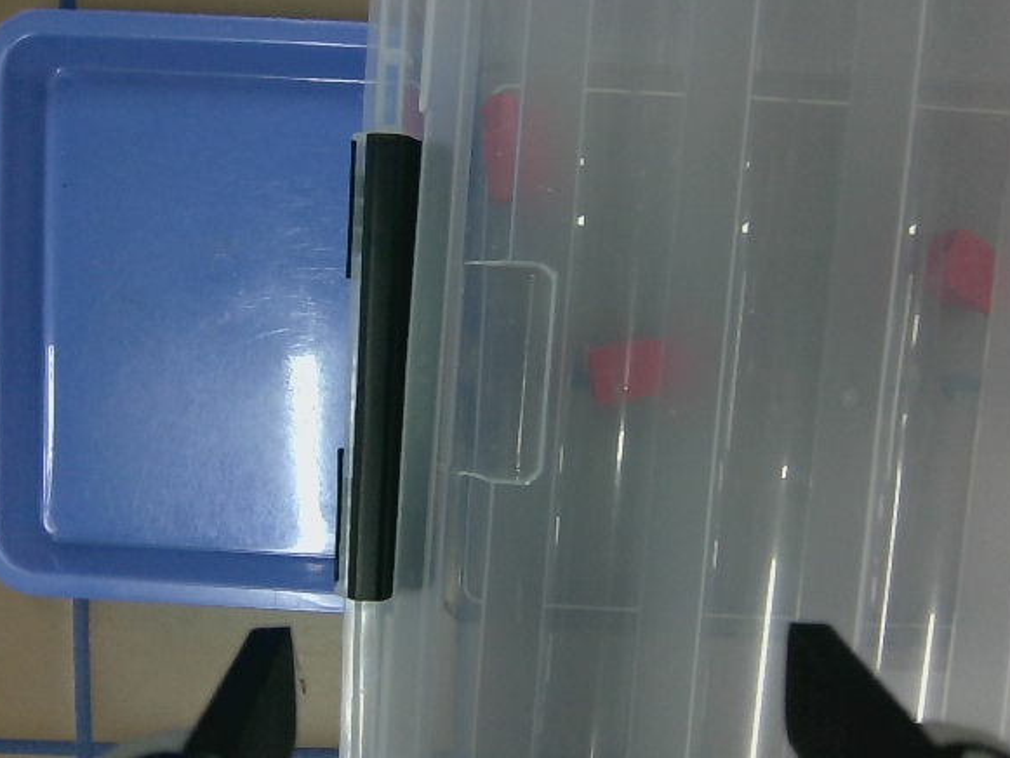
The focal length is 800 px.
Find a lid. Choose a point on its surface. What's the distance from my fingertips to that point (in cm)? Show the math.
Where the fingertips would meet: at (544, 632), depth: about 16.0 cm
Lid: at (162, 313), depth: about 47.8 cm
Ahead = object depth - fingertip depth = 47.8 - 16.0 = 31.8 cm
Right of the fingertips: about -20.4 cm
Down from the fingertips: about -7.4 cm
Distance = sqrt(ahead^2 + right^2 + down^2) = sqrt(31.8^2 + (-20.4)^2 + (-7.4)^2) = 38.5 cm
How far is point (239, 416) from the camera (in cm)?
48.1
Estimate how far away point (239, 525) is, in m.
0.49
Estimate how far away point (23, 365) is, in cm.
47.1
